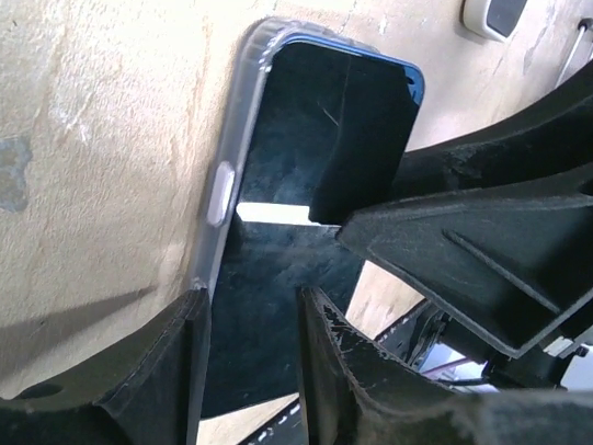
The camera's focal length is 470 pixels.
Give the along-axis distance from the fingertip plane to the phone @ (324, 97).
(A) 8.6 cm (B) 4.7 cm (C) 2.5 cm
(B) 4.7 cm
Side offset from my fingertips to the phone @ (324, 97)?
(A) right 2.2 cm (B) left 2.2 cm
(A) right 2.2 cm
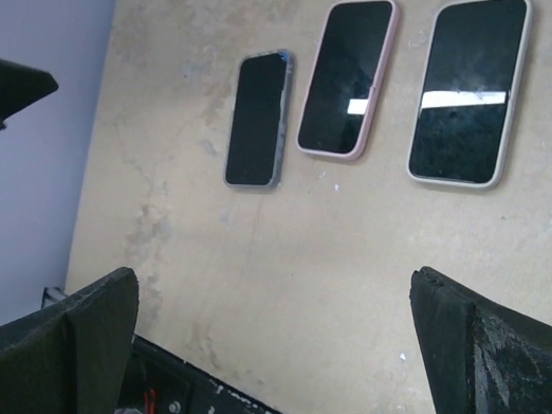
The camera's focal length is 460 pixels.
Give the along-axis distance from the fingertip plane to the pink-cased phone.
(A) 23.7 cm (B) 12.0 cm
(A) 23.7 cm
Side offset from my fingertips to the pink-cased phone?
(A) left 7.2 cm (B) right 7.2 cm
(B) right 7.2 cm
